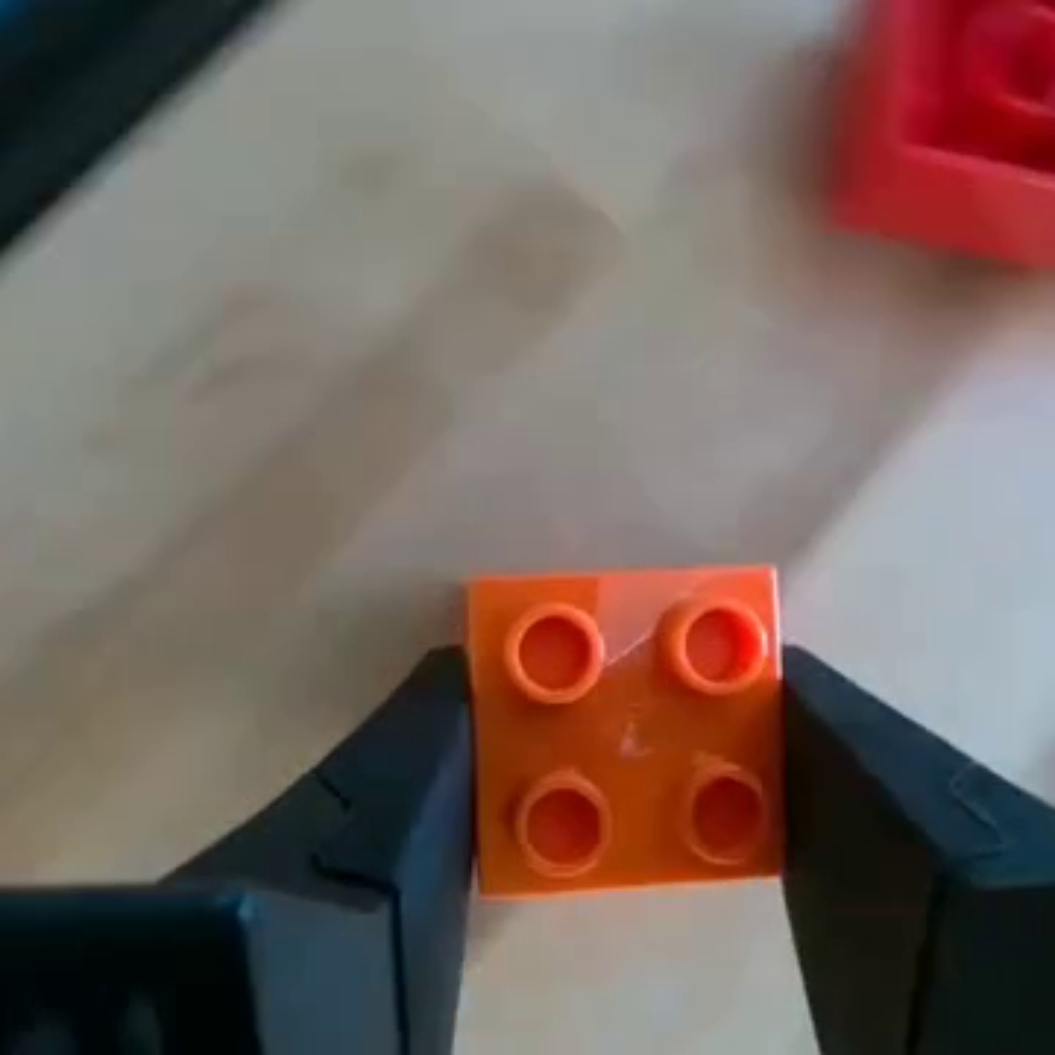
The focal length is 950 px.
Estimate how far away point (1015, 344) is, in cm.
12.1
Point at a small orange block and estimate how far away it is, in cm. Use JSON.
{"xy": [625, 657], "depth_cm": 9.2}
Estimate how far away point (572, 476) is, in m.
0.112
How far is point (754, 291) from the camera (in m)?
0.117
